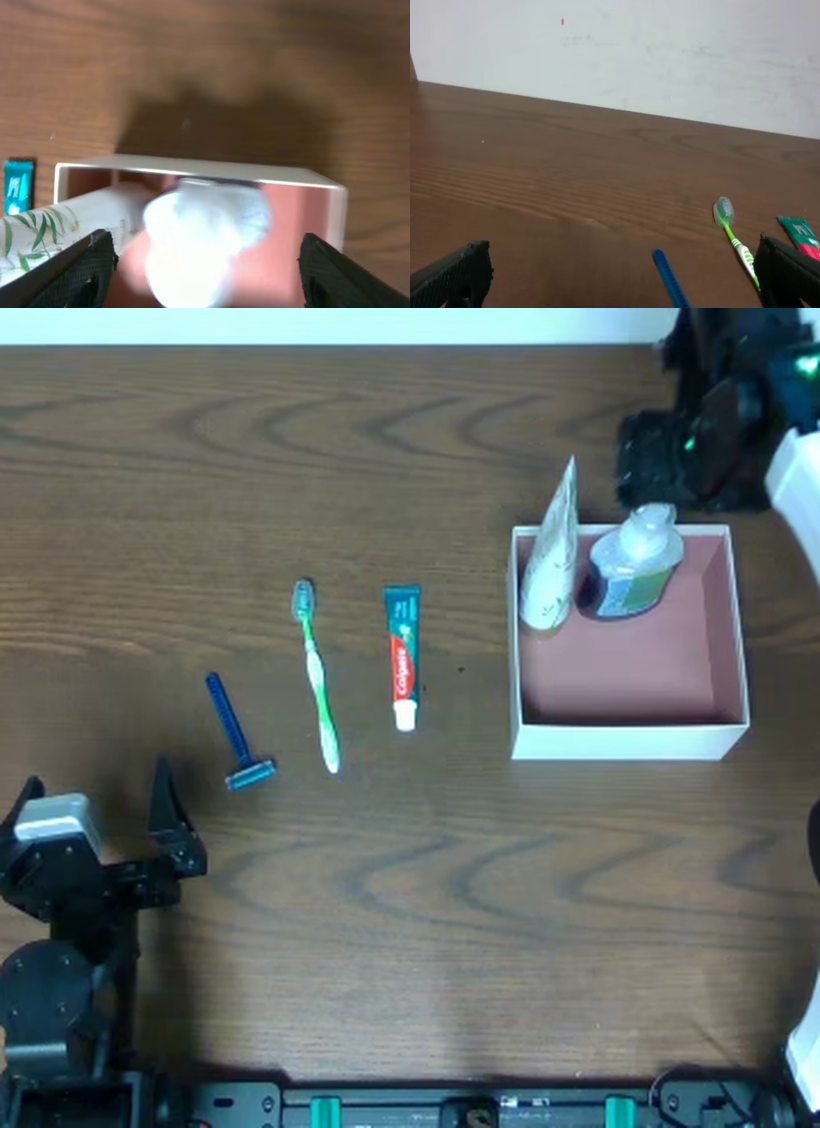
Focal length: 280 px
The z-distance from the camera to the razor at (668, 278) is 10.6 in.
The distance between the camera and the toothbrush at (731, 235) comes out to 12.6 in.
The point at (465, 32) lies at roughly 23.0 in from the camera.
The z-distance from the camera to the point at (707, 53) is 21.2 in.
The picture puts the toothpaste at (804, 239) at a depth of 12.5 in.
Out of the point at (697, 34) and the point at (607, 293), closest to the camera is the point at (607, 293).
The point at (566, 207) sits 13.7 in from the camera.
Measured point to point, the razor at (668, 278) and the toothpaste at (804, 239) are 6.9 in apart.
